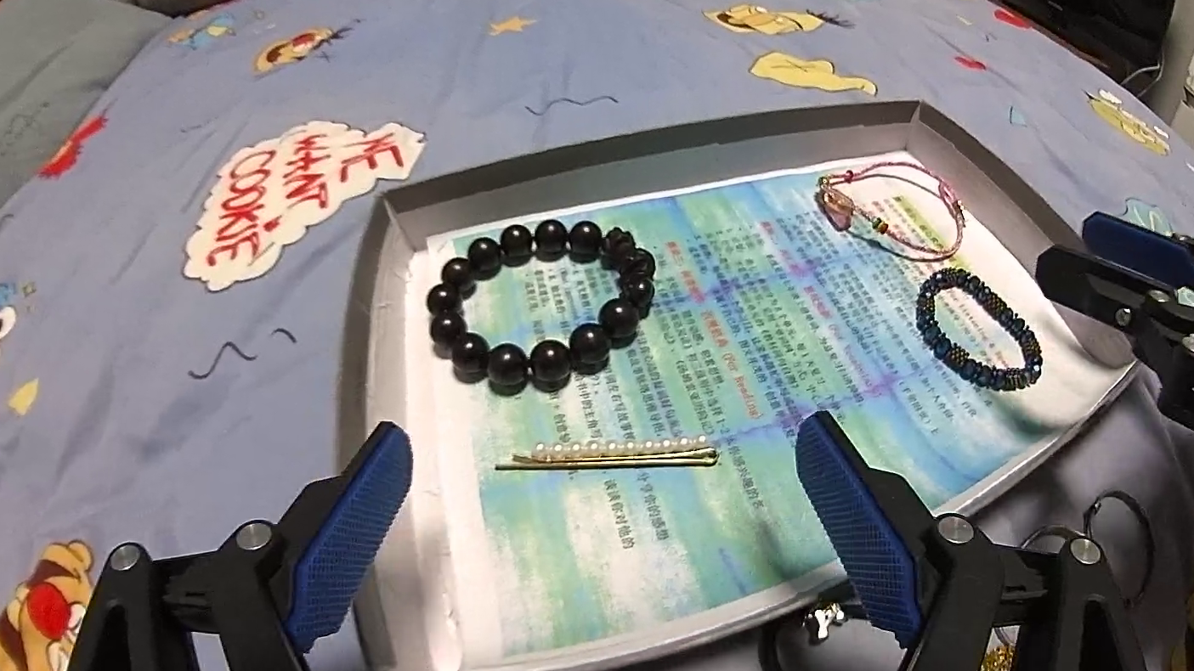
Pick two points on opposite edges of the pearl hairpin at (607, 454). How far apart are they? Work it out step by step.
True size ≈ 6.5 cm
Opposite edges: (510, 457), (716, 451)
Size in pixels = √((716 - 510)² + (457 - 451)²) = 206 px
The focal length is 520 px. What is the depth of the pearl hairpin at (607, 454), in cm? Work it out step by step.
Distance from the camera = focal length × true size / size in pixels = 520 × 6.5 / 206 = 16.4 cm
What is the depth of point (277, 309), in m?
0.201
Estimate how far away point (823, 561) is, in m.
0.127
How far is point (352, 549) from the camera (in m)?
0.078
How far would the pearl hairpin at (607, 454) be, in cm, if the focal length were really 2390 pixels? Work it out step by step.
Distance from the camera = focal length × true size / size in pixels = 2390 × 6.5 / 206 = 75.4 cm
